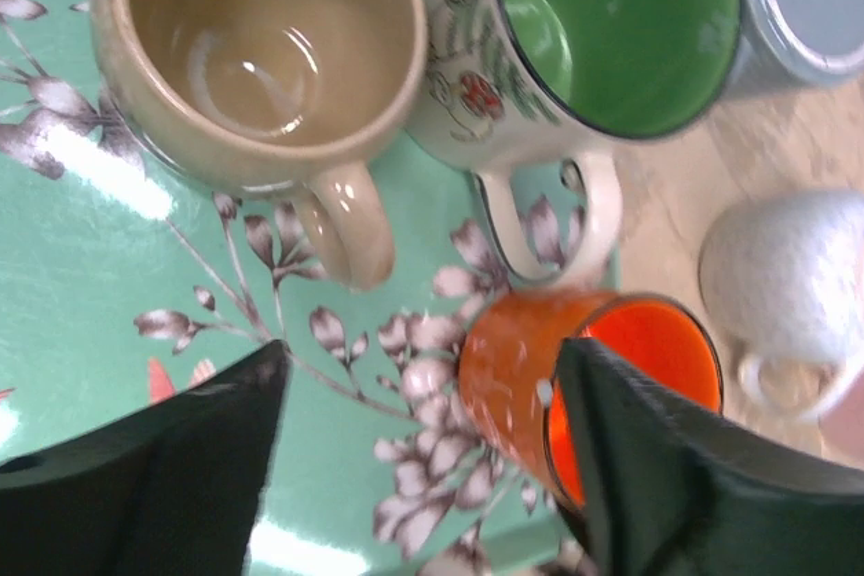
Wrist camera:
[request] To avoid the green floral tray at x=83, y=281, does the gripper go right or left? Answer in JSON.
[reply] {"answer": "right"}
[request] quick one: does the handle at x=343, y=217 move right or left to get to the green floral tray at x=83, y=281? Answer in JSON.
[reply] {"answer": "left"}
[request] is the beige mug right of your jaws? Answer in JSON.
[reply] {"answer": false}
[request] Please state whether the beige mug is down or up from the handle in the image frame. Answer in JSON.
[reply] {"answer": "up"}
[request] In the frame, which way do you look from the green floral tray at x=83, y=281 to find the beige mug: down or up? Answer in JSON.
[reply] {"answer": "up"}
